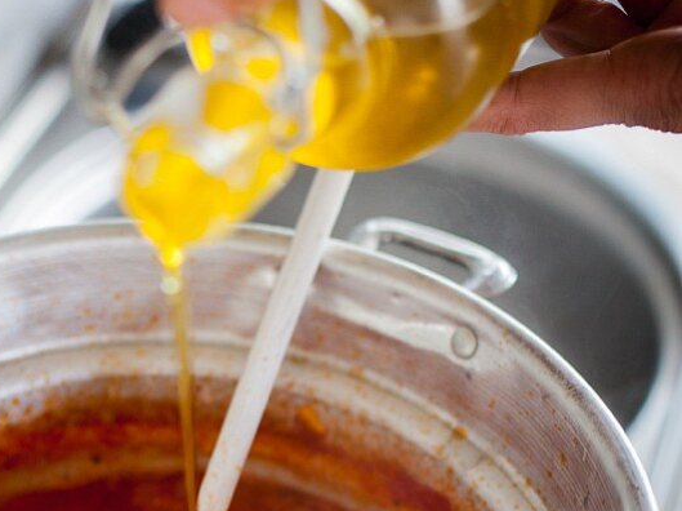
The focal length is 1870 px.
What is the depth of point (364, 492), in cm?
73.3
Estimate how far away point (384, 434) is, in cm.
71.0
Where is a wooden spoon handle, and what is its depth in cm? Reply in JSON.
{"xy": [258, 378], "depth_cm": 63.5}
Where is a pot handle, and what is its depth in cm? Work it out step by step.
Pixel: (440, 249)
Edges: (359, 225), (516, 279)
Apparent span = √((516 - 359)² + (279 - 225)²) = 166 px
Real span ≈ 6.7 cm
Distance = focal length × real span / apparent span = 1870 × 6.7 / 166 = 75.5 cm
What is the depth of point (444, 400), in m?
0.678
